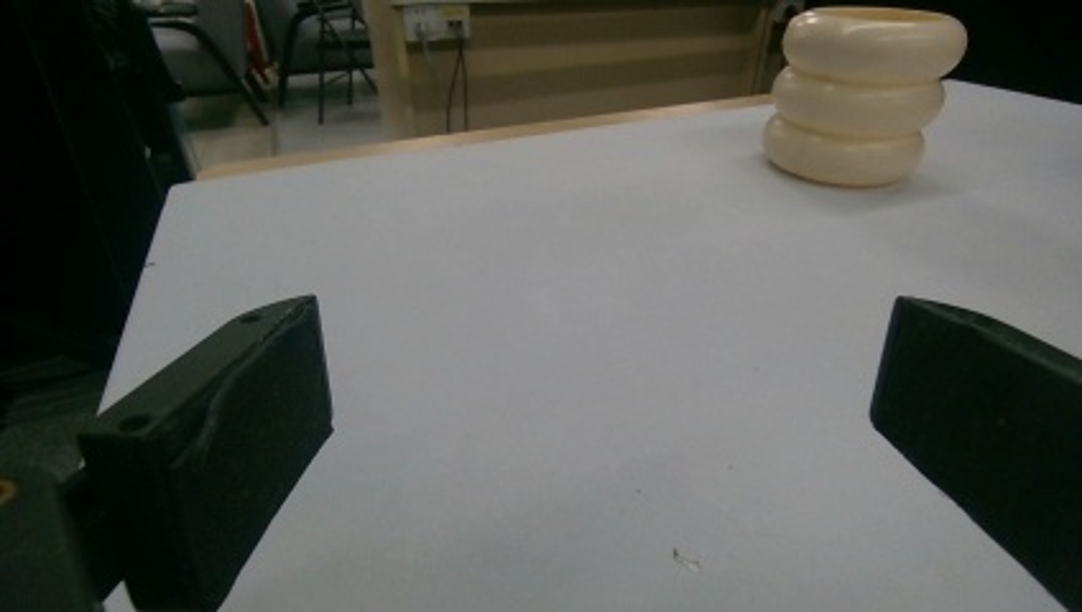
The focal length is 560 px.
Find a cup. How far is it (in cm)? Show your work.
Pixel: (858, 95)
Edges: (776, 80), (939, 108)
Apparent span = sqrt((939 - 776)^2 + (108 - 80)^2) = 165 px
Real span ≈ 10.0 cm
Depth = focal length * real span / apparent span = 560 * 10.0 / 165 = 33.9 cm
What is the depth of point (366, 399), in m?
0.20
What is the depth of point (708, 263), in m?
0.28
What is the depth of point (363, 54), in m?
3.11
